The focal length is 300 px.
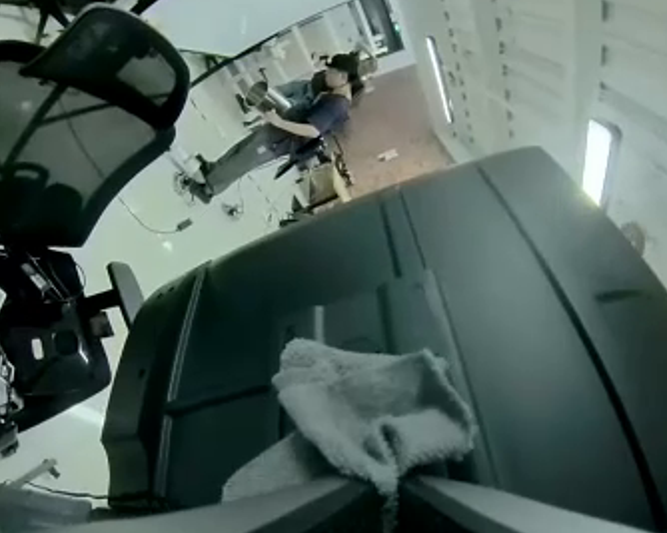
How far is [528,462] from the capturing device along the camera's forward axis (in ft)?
0.49

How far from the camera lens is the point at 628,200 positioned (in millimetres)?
1425

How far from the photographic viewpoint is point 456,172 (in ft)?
1.34

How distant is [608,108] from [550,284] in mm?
2177

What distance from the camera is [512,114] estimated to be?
9.225ft

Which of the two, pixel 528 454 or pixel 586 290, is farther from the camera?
pixel 586 290

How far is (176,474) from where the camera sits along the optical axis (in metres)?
0.28

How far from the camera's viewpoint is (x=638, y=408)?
136 millimetres

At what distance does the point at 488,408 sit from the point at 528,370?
45 millimetres

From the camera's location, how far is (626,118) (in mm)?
1254

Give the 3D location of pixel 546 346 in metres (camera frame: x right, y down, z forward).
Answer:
(0.171, 0.060, 0.199)

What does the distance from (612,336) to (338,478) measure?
0.820 feet

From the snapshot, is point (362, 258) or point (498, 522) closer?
point (498, 522)

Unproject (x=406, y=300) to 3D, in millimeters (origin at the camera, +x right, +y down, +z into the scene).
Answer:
(45, 21, 185)

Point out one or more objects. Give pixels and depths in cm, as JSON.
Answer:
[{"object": "panel", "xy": [552, 332], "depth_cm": 20.5}, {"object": "cloth", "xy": [364, 404], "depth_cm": 10.9}]

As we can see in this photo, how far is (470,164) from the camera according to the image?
410 millimetres

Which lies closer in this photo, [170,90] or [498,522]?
[498,522]

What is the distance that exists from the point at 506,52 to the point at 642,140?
6.150 feet
